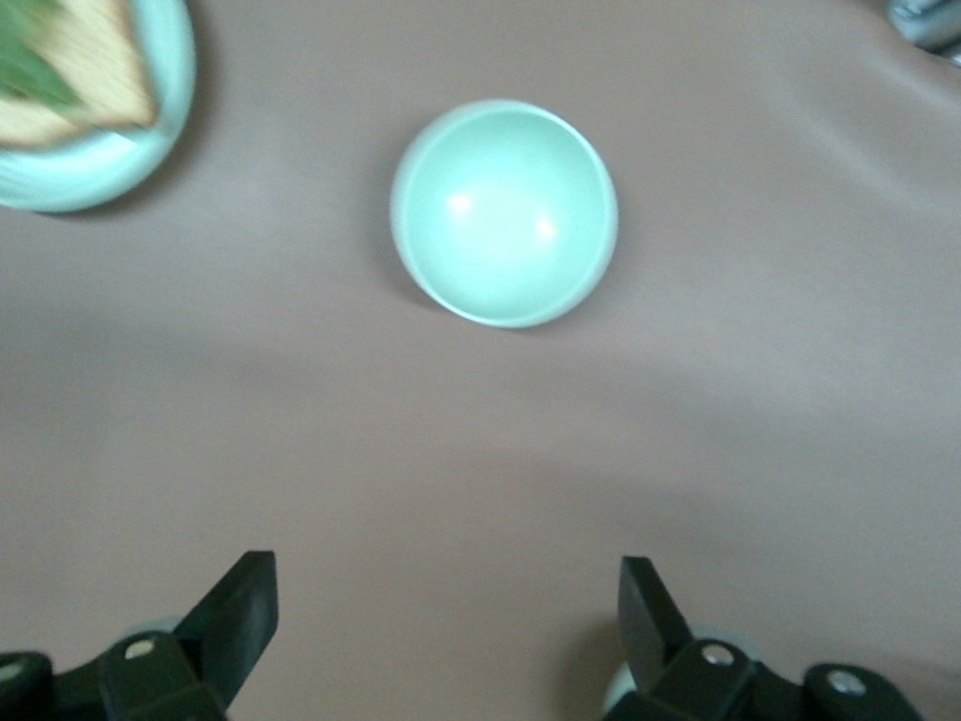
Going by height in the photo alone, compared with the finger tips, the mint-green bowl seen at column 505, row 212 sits higher.
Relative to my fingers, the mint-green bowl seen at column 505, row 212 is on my right.
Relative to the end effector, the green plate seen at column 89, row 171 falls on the left.
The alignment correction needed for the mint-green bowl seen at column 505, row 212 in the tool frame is 0.9 inches to the right and 5.8 inches up.
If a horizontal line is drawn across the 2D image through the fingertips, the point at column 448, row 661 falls below it.
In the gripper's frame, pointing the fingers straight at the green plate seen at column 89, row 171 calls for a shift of 10.0 inches to the left and 6.8 inches up.
